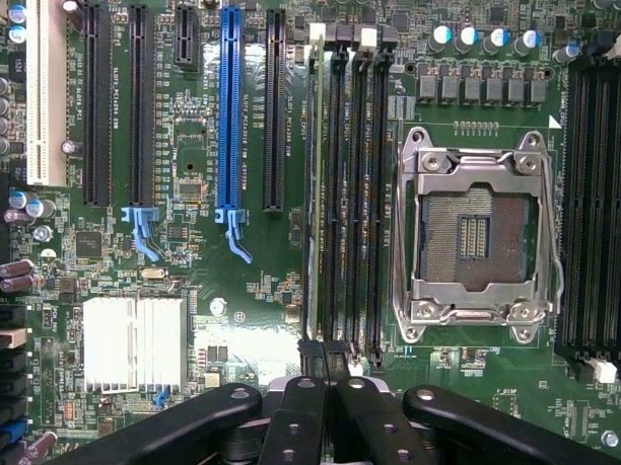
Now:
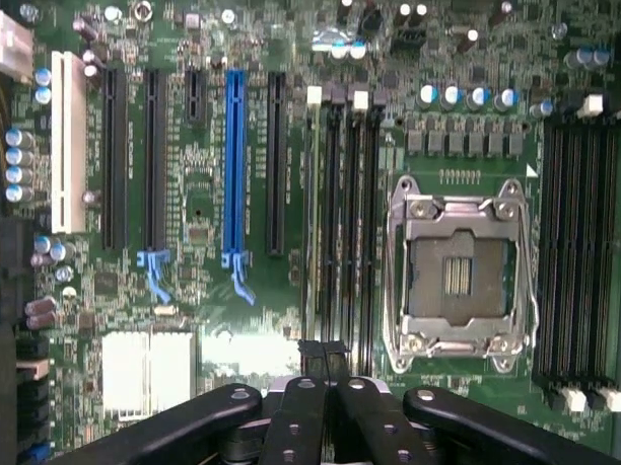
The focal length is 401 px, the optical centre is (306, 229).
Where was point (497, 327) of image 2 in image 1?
[517, 293]
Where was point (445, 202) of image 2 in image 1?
[461, 154]
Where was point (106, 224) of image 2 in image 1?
[87, 177]
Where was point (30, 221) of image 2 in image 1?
[5, 174]
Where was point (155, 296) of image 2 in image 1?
[143, 257]
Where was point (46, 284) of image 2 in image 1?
[22, 244]
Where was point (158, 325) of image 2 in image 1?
[146, 290]
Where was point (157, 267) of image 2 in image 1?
[144, 224]
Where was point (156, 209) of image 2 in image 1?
[144, 162]
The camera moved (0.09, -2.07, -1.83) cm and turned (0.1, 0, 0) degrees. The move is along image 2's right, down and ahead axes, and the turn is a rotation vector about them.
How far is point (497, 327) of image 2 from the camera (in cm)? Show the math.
In image 1: (517, 293)
Lens distortion: small
With the camera's turn undone = (517, 293) rotated by (-0.1, 0, 0) degrees = (517, 294)
Disparity in y = 294 − 327 = -33 px
Pixels from centre = 294 − 229 = 65 px
Depth = (focal length × move down − pixels from centre × move ahead) ÷ disparity = (401 × (-2.07) − 65 × (-1.83)) ÷ (-33) = (-830.07 − (-118.95)) ÷ (-33) = -711.12 ÷ (-33) = 21.5 cm
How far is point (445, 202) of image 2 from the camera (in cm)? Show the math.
In image 1: (461, 154)
Lens distortion: small
With the camera's turn undone = (461, 154) rotated by (-0.1, 0, 0) degrees = (461, 155)
Disparity in y = 155 − 202 = -47 px
Pixels from centre = 155 − 229 = -74 px
Depth = (focal length × move down − pixels from centre × move ahead) ÷ disparity = (401 × (-2.07) − (-74) × (-1.83)) ÷ (-47) = (-830.07 − 135.42) ÷ (-47) = -965.49 ÷ (-47) = 20.5 cm
